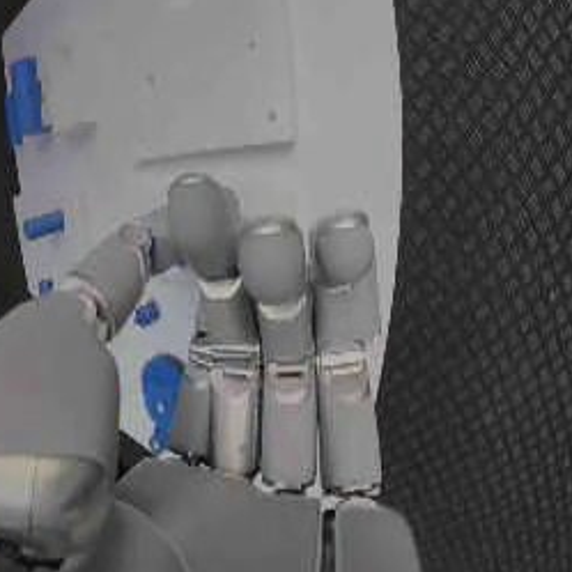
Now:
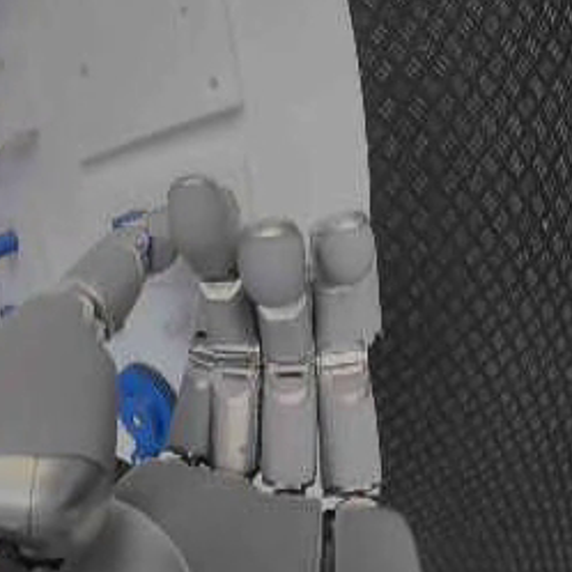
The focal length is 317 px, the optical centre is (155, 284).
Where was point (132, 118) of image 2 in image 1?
[191, 132]
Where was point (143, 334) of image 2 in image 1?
[178, 330]
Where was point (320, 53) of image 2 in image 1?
[369, 107]
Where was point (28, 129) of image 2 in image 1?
[86, 121]
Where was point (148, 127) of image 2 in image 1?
[206, 144]
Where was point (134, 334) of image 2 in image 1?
[169, 329]
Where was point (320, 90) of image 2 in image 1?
[365, 141]
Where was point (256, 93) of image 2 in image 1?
[308, 132]
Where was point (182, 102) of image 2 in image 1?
[240, 128]
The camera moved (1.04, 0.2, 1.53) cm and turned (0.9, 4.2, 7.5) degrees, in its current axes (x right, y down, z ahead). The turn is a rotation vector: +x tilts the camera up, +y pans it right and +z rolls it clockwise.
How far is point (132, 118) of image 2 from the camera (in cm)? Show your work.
Match in image 1: (191, 132)
Lens distortion: too large to triangulate
Depth by eye ≈ 14.9 cm
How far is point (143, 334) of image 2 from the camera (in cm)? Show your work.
Match in image 1: (178, 330)
Lens distortion: too large to triangulate
Depth by eye ≈ 19.5 cm
